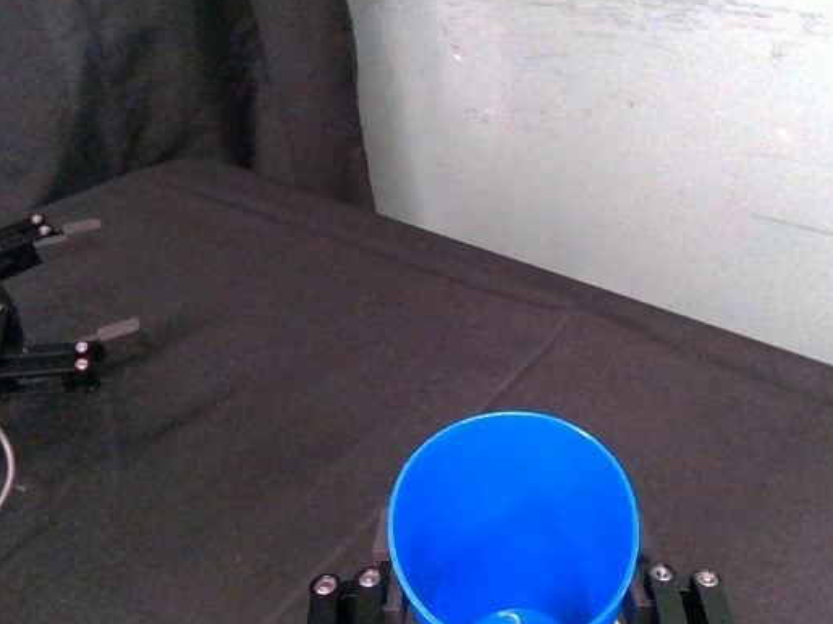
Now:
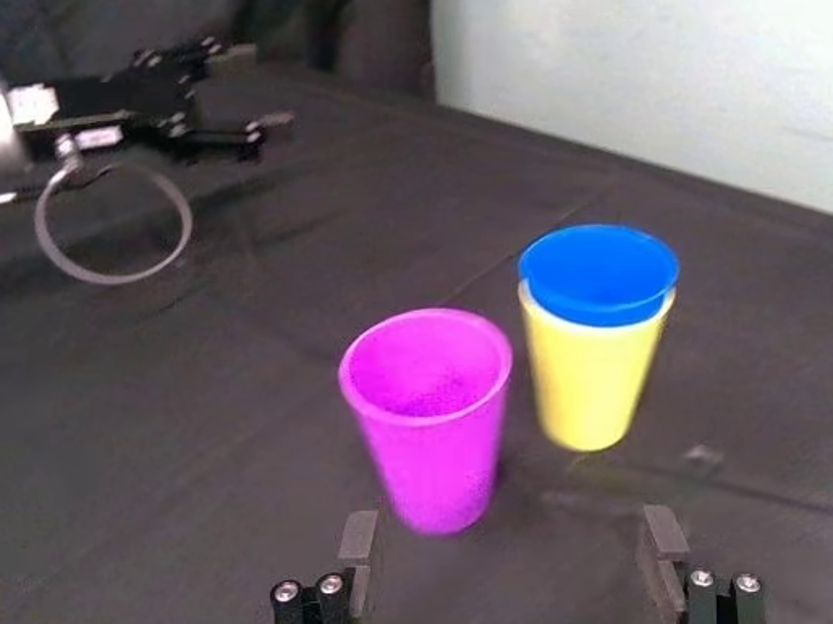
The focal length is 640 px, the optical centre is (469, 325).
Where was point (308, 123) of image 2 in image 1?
[213, 245]
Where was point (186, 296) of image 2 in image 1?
[23, 544]
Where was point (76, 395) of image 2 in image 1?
out of view
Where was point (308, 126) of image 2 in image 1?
[212, 250]
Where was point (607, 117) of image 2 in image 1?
[560, 196]
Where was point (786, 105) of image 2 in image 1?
[756, 191]
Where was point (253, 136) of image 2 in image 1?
[82, 363]
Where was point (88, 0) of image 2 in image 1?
out of view
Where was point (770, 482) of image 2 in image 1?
out of view
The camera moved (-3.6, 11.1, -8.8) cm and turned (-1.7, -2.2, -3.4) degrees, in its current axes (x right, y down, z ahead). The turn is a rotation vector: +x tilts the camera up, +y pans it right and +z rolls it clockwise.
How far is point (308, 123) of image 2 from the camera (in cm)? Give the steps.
In image 1: (213, 245)
Lens distortion: small
Corrected for the turn = (213, 245) rotated by (1.7, 2.2, 3.4) degrees = (246, 213)
Parallax in y = 213 − 123 = 90 px
Pixels from centre = 213 − 325 = -112 px
Depth = (focal length × move down − pixels from centre × move ahead) / parallax = (640 × 11.1 − (-112) × (-8.8)) / 90 = (7104 − 985.6) / 90 = 6118.4 / 90 = 68.0 cm
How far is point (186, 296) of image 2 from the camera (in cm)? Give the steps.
In image 1: (23, 544)
Lens distortion: small
Corrected for the turn = (23, 544) rotated by (1.7, 2.2, 3.4) degrees = (51, 493)
Parallax in y = 493 − 296 = 197 px
Pixels from centre = 493 − 325 = 168 px
Depth = (focal length × move down − pixels from centre × move ahead) / parallax = (640 × 11.1 − 168 × (-8.8)) / 197 = (7104 − (-1478.4)) / 197 = 8582.4 / 197 = 43.6 cm
